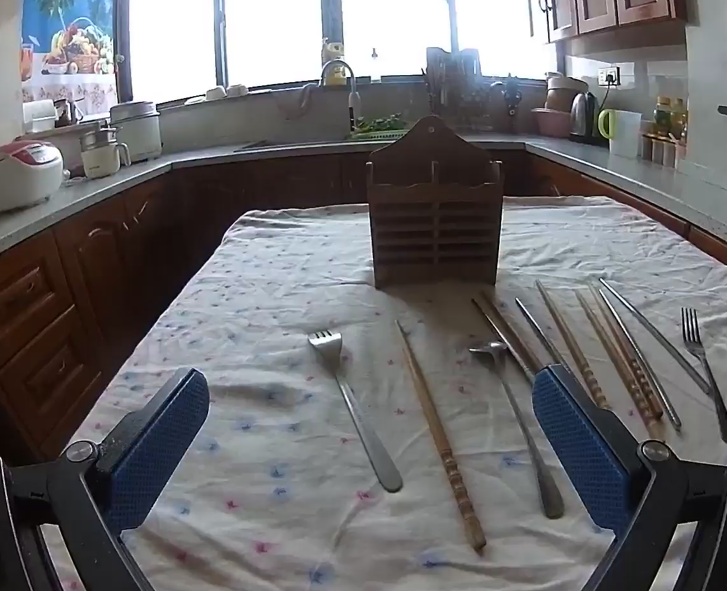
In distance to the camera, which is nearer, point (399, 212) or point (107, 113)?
point (399, 212)

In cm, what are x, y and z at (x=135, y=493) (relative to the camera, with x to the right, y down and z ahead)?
(-4.9, 4.4, 6.7)

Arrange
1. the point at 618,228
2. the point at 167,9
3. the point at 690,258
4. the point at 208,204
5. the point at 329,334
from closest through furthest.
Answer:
the point at 329,334 < the point at 690,258 < the point at 618,228 < the point at 208,204 < the point at 167,9

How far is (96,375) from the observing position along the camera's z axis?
97.2cm

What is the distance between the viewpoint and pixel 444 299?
1.347 ft

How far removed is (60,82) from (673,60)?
2.72 m

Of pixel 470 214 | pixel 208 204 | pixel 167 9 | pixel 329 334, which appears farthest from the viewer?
pixel 167 9

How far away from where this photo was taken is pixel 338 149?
4.537 ft

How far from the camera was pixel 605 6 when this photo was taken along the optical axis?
905 millimetres

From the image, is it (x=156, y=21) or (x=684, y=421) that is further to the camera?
(x=156, y=21)

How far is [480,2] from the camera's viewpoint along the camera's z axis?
166.9 centimetres

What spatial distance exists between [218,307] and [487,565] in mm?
362

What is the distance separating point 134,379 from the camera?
0.990 ft

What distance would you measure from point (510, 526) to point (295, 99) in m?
1.99

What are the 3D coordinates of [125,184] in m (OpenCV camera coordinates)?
(-0.810, -0.356, 1.119)

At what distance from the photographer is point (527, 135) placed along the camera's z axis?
154.1cm

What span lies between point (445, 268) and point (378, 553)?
321 millimetres

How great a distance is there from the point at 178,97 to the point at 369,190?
2.19m

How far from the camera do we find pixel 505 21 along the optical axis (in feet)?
5.57

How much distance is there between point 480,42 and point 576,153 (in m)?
1.17

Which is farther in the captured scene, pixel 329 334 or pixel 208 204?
pixel 208 204

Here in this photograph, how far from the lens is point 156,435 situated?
80 mm

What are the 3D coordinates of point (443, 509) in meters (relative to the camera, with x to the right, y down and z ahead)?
(0.044, 0.122, 0.196)
